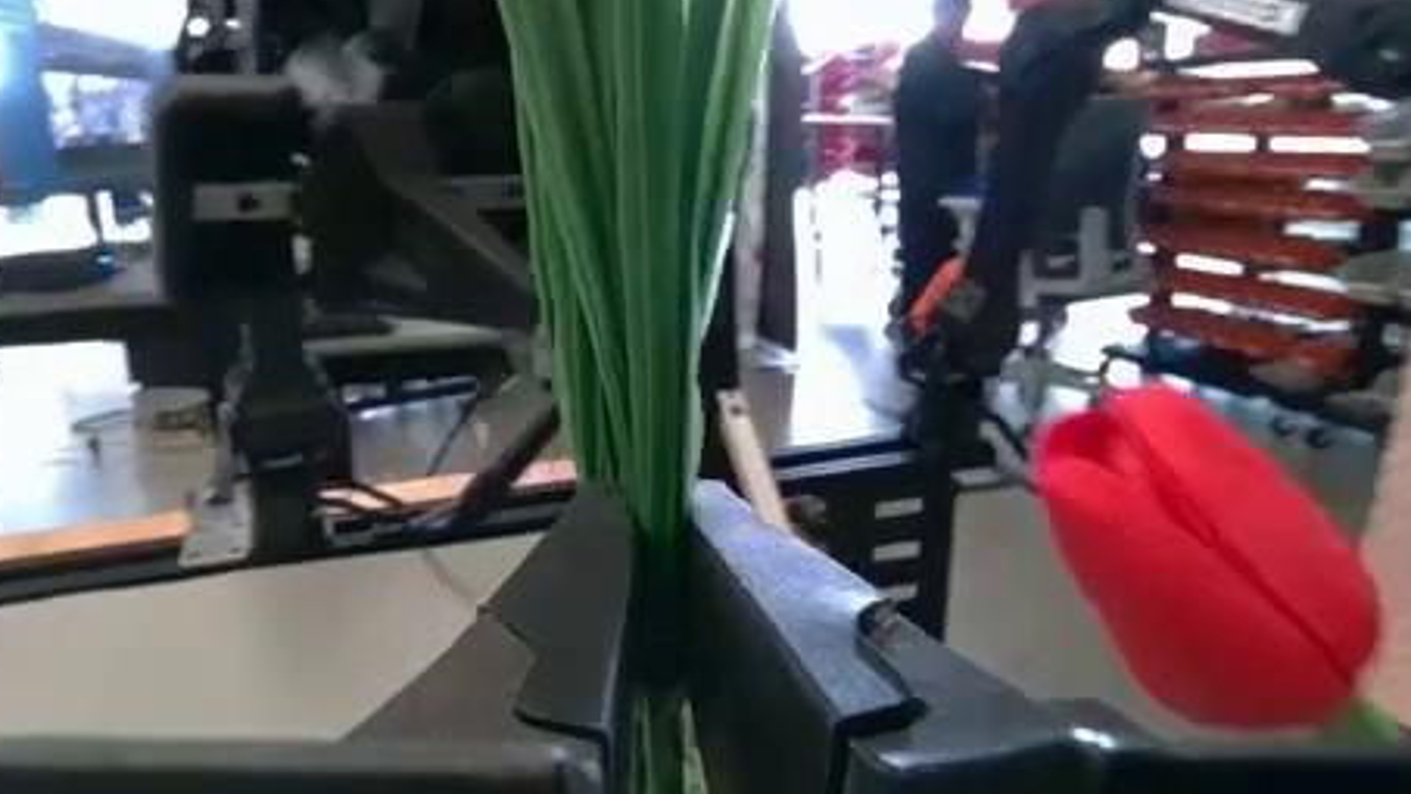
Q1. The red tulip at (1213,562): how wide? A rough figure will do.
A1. The red tulip at (1213,562): about 3 centimetres.

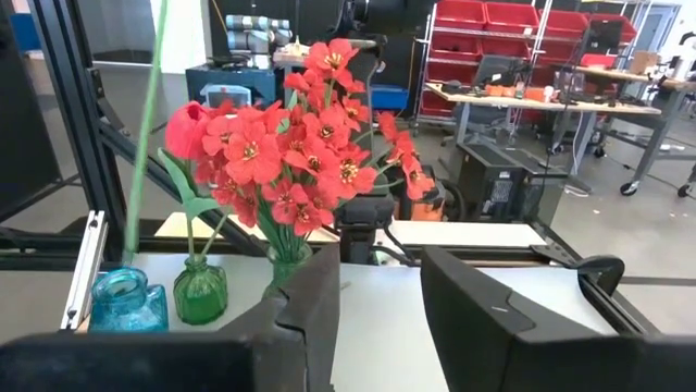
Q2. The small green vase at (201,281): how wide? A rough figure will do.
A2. The small green vase at (201,281): about 6 centimetres.

